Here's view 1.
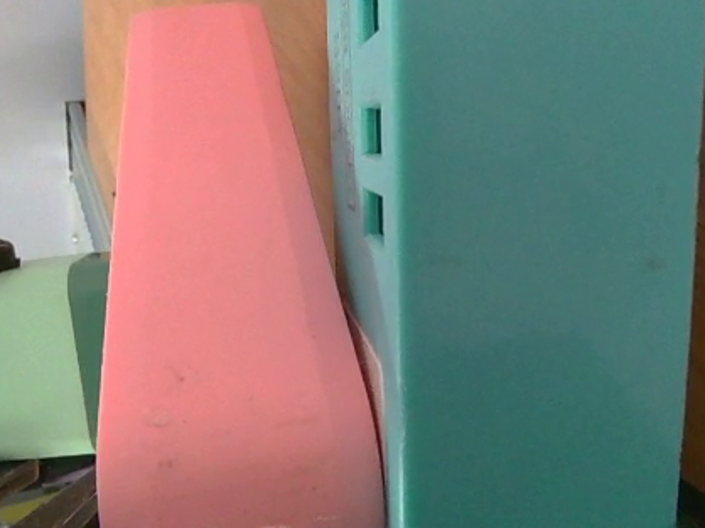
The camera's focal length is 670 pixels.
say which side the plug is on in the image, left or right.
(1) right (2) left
(2) left

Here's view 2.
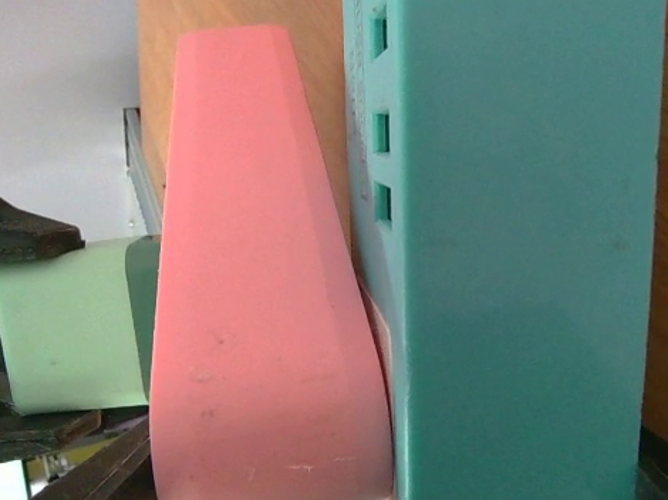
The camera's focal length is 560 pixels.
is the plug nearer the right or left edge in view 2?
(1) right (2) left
(2) left

